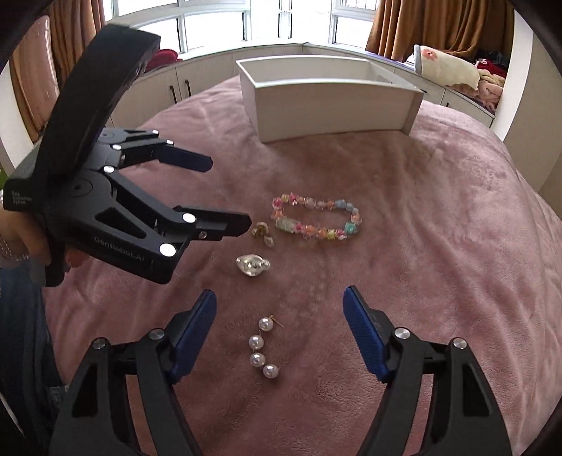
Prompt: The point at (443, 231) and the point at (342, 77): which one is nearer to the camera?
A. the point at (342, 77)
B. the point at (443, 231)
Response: B. the point at (443, 231)

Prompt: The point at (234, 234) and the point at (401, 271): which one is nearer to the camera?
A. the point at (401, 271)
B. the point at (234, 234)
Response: B. the point at (234, 234)

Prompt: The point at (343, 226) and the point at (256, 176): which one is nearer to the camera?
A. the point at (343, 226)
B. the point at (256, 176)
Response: A. the point at (343, 226)

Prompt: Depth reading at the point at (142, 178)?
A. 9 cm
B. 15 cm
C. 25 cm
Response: C. 25 cm

